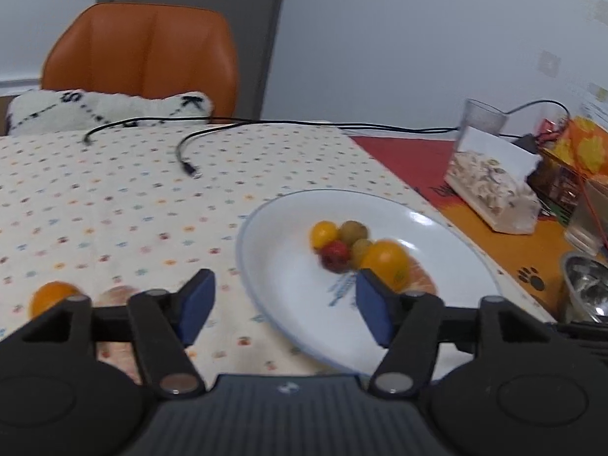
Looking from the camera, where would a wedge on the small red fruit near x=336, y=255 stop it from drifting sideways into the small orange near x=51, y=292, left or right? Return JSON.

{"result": "left"}

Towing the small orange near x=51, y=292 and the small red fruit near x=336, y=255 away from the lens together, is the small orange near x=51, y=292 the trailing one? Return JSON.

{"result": "yes"}

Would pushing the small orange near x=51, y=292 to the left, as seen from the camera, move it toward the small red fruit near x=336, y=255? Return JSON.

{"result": "no"}

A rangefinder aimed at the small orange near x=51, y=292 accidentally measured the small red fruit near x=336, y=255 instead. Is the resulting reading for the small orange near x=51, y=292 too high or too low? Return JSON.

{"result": "too high"}

